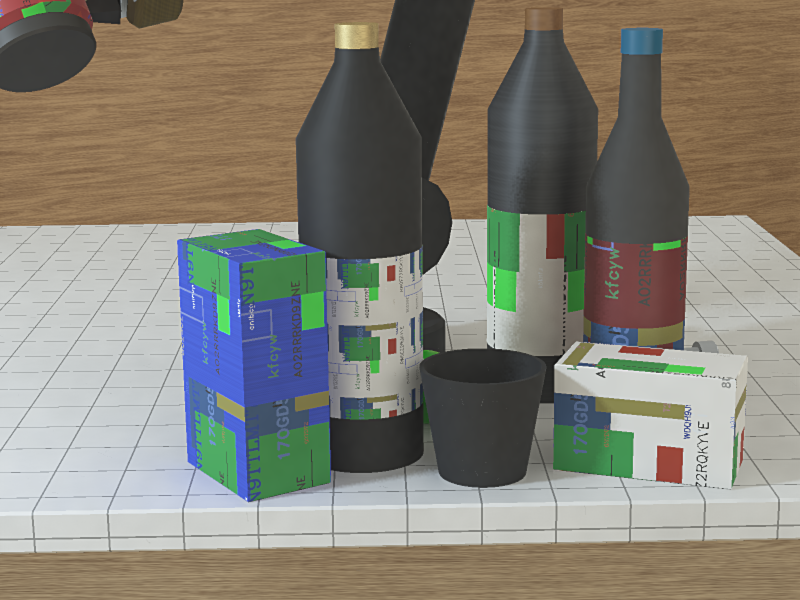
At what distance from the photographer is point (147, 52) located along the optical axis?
366.2cm

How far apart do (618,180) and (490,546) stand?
7.294 feet

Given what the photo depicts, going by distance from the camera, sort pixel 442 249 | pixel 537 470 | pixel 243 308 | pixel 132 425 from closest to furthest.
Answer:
pixel 243 308 < pixel 537 470 < pixel 132 425 < pixel 442 249

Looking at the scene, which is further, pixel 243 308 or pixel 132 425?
pixel 132 425

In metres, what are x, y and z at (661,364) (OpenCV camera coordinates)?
(0.182, 0.045, 1.052)

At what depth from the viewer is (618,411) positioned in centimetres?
104.8

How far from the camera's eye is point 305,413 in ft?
3.384

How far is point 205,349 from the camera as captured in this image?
41.06 inches

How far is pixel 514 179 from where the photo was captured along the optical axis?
1.185 m

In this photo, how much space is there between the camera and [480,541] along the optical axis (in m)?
1.020

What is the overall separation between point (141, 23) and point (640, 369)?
1.504 feet

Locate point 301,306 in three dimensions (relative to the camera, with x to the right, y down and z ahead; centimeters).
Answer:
(-6.6, 0.4, 101.3)

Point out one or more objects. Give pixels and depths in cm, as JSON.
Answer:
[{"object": "bottle", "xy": [366, 254], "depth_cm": 103.5}]

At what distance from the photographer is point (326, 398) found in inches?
40.88

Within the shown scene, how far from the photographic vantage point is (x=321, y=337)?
40.40 inches

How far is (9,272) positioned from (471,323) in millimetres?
563

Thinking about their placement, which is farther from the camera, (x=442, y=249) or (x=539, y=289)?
(x=442, y=249)

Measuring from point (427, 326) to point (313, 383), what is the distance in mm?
306
